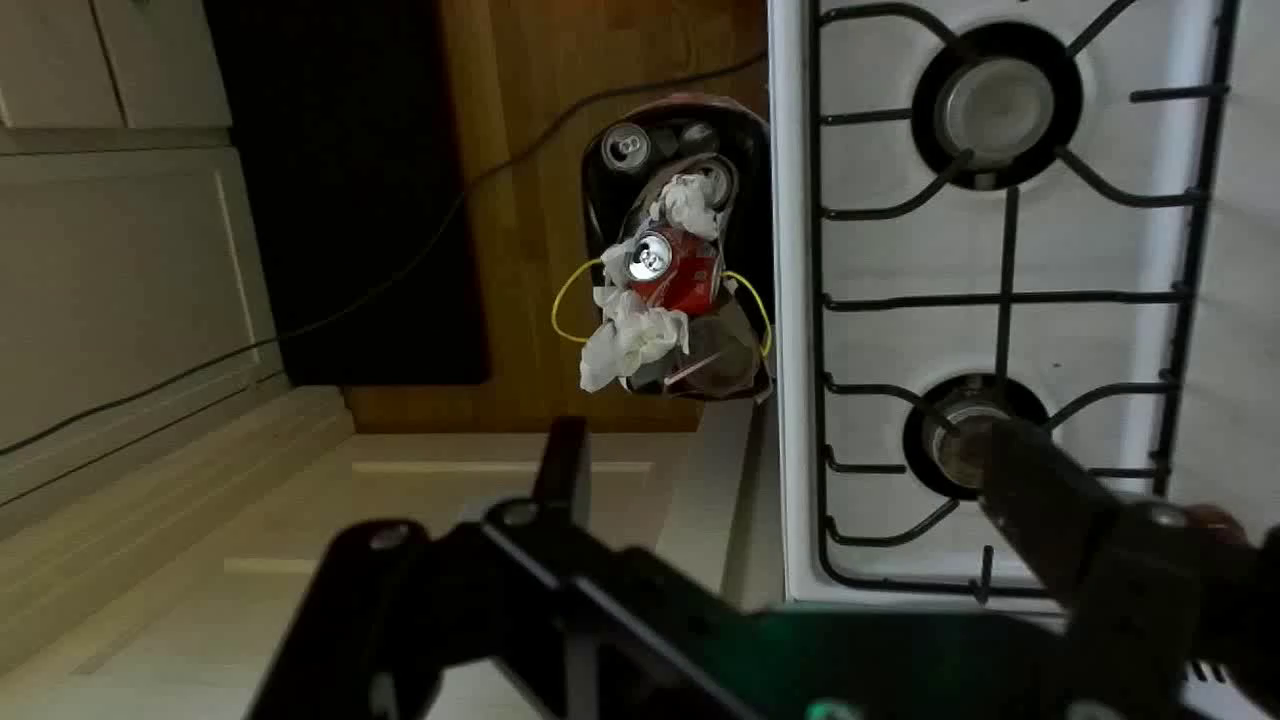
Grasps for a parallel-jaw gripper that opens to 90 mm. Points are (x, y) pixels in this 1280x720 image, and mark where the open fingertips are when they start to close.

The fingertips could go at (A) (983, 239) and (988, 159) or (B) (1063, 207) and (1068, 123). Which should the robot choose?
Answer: B

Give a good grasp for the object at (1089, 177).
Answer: [[1070, 204], [1103, 160]]

